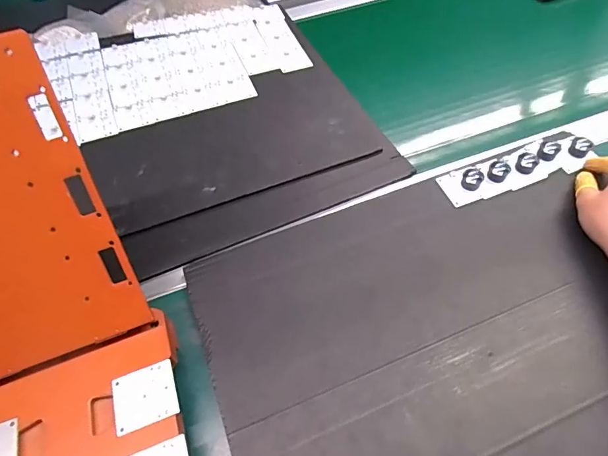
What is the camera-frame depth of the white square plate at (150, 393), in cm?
31.9
